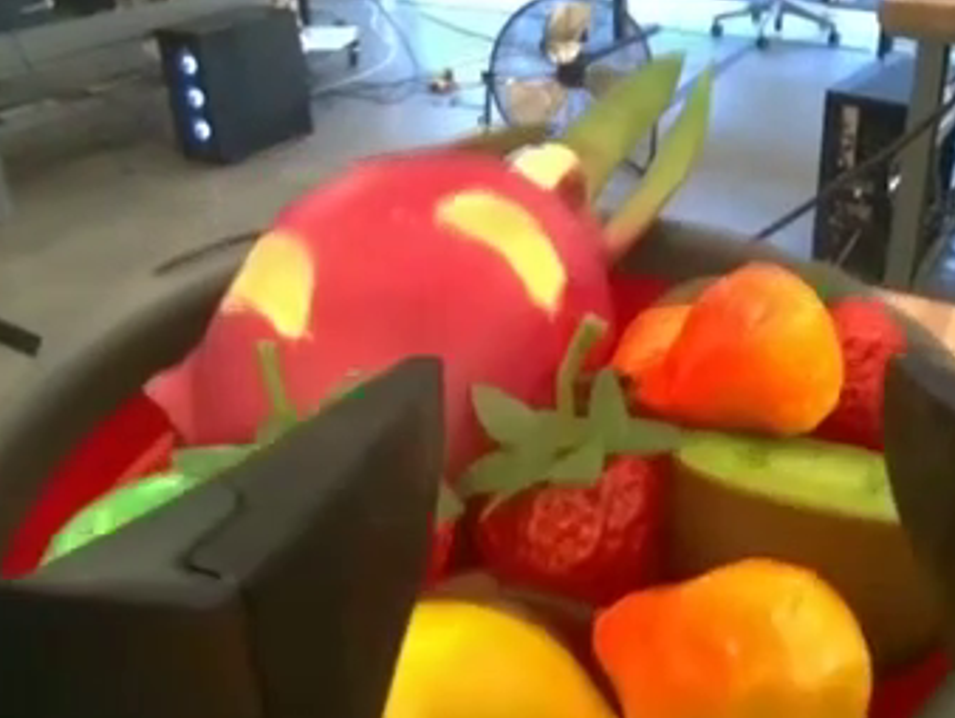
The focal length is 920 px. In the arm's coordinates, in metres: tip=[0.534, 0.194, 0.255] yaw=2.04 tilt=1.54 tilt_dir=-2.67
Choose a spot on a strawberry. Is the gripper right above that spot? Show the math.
Strawberry: pixel (558, 513)
Going straight down, the gripper lands at: (680, 567)
Gap right in the image ≈ -0.016 m
Gap up in the image ≈ 0.016 m
Image right, in the arm's axes = (cos(yaw), sin(yaw)) = (cos(2.04), sin(2.04)) = (-0.452, 0.892)
Image up, in the arm's axes = (-sin(yaw), cos(yaw)) = (-0.892, -0.452)
Move = gap right × image right + gap up × image up = -0.016 × (-0.452, 0.892) + 0.016 × (-0.892, -0.452) = (-0.007, -0.022) m
Target = tip + move = (0.534, 0.194) + (-0.007, -0.022) = (0.527, 0.172) m
Distance to move = √((-0.007)² + (-0.022)²) = 0.023 m
Lined up (within 0.02 m)? 0.023 ≥ 0.02, so no
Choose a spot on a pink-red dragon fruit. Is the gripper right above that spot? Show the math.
Pink-red dragon fruit: pixel (408, 289)
Going straight down, the gripper lands at: (680, 567)
Gap right in the image ≈ -0.044 m
Gap up in the image ≈ 0.051 m
Image right, in the arm's axes = (cos(yaw), sin(yaw)) = (cos(2.04), sin(2.04)) = (-0.452, 0.892)
Image up, in the arm's axes = (-sin(yaw), cos(yaw)) = (-0.892, -0.452)
Move = gap right × image right + gap up × image up = -0.044 × (-0.452, 0.892) + 0.051 × (-0.892, -0.452) = (-0.026, -0.062) m
Target = tip + move = (0.534, 0.194) + (-0.026, -0.062) = (0.508, 0.132) m
Distance to move = √((-0.026)² + (-0.062)²) = 0.067 m
Lined up (within 0.02 m)? 0.067 ≥ 0.02, so no
